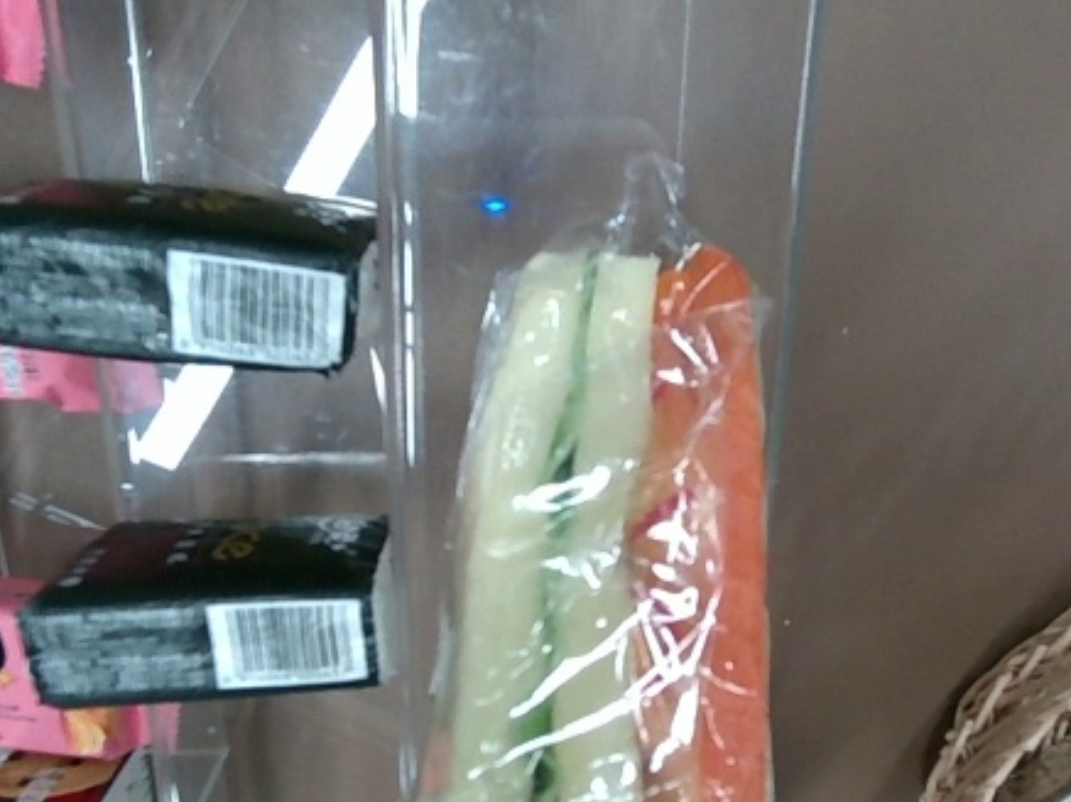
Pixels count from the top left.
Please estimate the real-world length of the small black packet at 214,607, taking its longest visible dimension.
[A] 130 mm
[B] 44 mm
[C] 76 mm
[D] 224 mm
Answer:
[C]
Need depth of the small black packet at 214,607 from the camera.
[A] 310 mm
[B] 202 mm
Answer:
[B]
